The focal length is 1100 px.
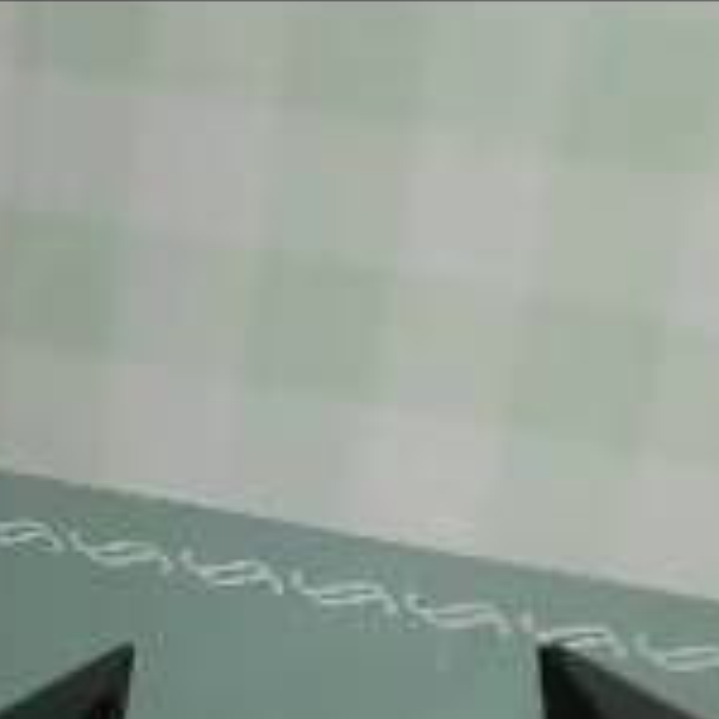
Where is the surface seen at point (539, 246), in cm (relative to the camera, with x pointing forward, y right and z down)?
(32.4, 5.2, -3.2)

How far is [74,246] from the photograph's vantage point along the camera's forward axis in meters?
0.334

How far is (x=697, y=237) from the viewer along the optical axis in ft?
1.054

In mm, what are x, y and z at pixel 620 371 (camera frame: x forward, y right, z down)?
(326, 77, 4)

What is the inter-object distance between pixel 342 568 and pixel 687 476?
0.107 m

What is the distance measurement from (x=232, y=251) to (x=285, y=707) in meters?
0.143

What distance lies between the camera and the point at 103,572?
34.2 centimetres

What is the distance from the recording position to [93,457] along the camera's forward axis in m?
0.340

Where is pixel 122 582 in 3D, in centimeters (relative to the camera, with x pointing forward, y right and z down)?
(34.2, -7.5, 7.1)

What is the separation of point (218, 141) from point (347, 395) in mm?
84

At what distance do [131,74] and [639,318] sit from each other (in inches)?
6.48

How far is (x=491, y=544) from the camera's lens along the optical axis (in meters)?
0.333

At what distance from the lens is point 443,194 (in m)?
0.325

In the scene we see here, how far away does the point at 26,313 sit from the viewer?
0.336 metres

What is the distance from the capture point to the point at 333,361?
0.331 meters

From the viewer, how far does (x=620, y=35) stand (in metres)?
0.317

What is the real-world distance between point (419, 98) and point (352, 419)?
0.095 meters

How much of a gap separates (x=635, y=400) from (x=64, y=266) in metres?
0.175
